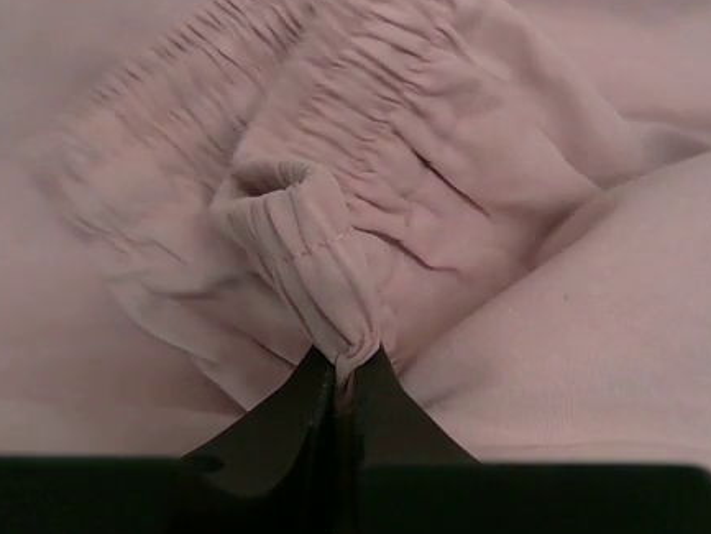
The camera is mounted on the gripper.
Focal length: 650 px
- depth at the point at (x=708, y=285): 0.170 m
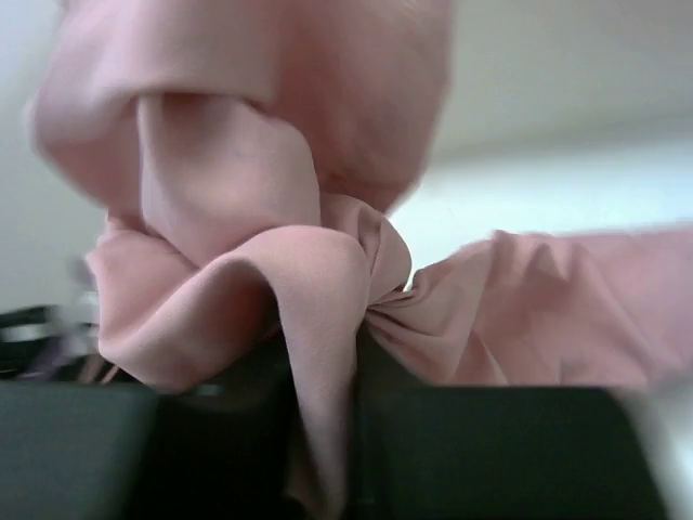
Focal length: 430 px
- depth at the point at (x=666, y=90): 0.481 m
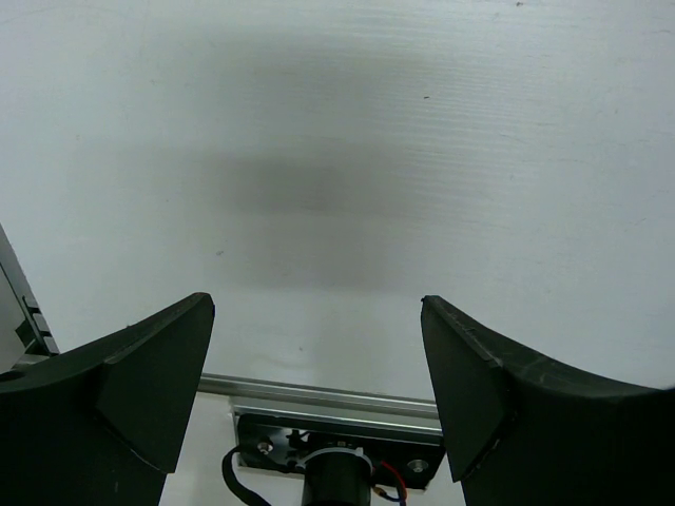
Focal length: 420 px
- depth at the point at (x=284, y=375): 0.356 m
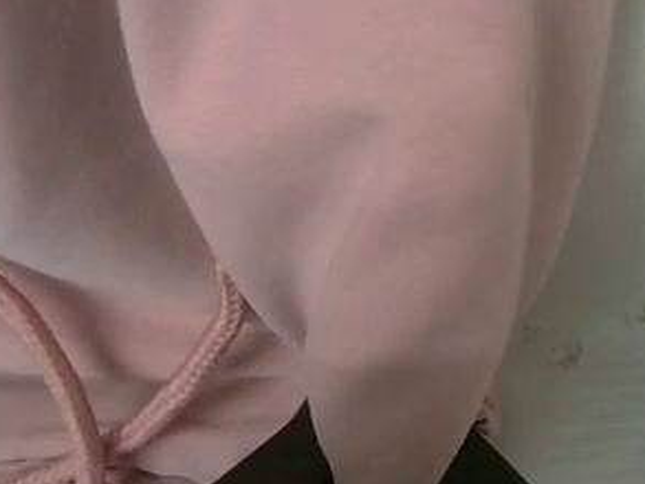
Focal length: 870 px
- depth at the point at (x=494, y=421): 0.155 m
